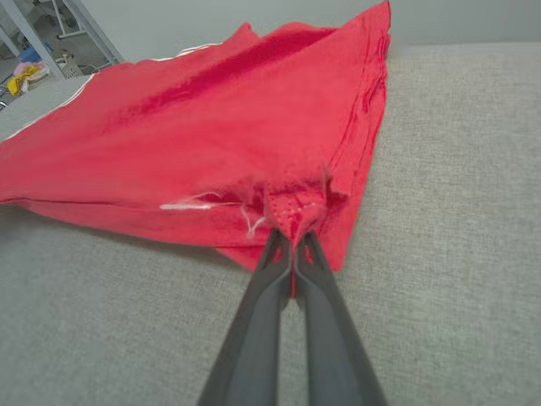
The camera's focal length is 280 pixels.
Need to know the nearer one: the spot at pixel [309, 78] or the spot at pixel [246, 216].
The spot at pixel [246, 216].
What depth would a depth sensor at the camera report for the spot at pixel [465, 66]? [mm]
About 211 mm.
Which is the far one, the spot at pixel [520, 376] or the spot at pixel [54, 55]?
The spot at pixel [54, 55].
Along the viewing direction, how far away is the spot at pixel [291, 362]? [mm]
About 128 mm.
Find the distance between the spot at pixel [382, 305] and the camera. [mm]
About 130 mm.
How far is the spot at pixel [309, 78] from the spot at pixel [246, 216]? [mm]
About 151 mm.
